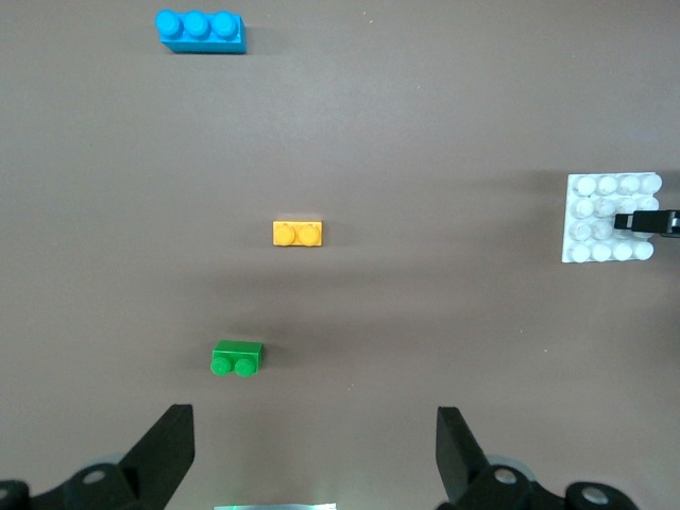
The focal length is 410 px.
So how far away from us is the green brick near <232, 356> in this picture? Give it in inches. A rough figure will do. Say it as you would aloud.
Twenty-two inches
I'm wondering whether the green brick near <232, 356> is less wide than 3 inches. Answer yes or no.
Yes
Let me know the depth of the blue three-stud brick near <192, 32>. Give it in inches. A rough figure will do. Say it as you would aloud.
Nineteen inches
